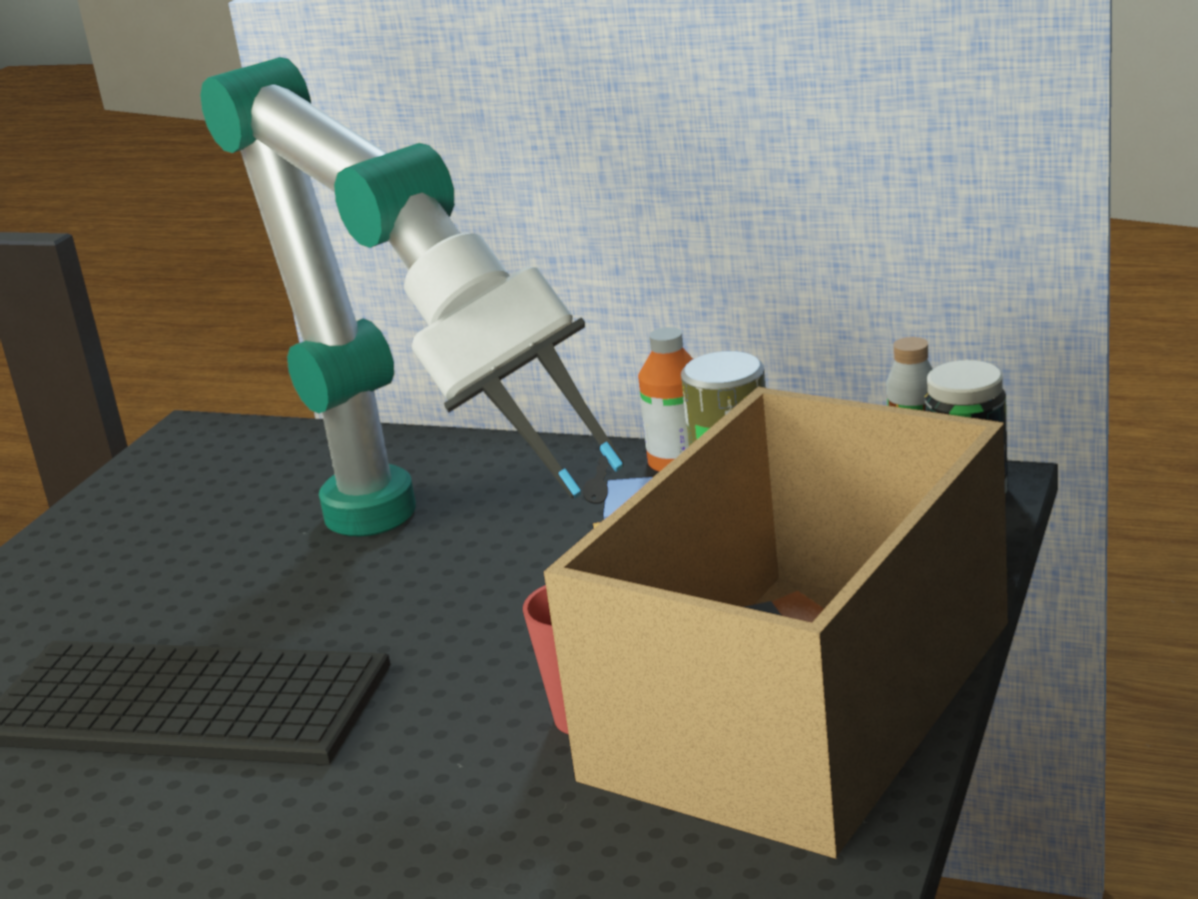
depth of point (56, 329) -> Point (56, 329) lies at roughly 2.39 m from the camera.
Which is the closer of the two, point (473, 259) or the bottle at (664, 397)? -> Weighing point (473, 259) against the bottle at (664, 397) for camera distance, the nearer is point (473, 259).
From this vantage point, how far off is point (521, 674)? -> From the viewpoint of this photo, point (521, 674) is 1.37 m away.
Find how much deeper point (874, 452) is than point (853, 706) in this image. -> Taking point (853, 706) as the reference, point (874, 452) is farther away by 0.22 m.
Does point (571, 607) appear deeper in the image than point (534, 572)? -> No.
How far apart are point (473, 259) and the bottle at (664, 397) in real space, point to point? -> The actual distance between point (473, 259) and the bottle at (664, 397) is close to 0.33 m.
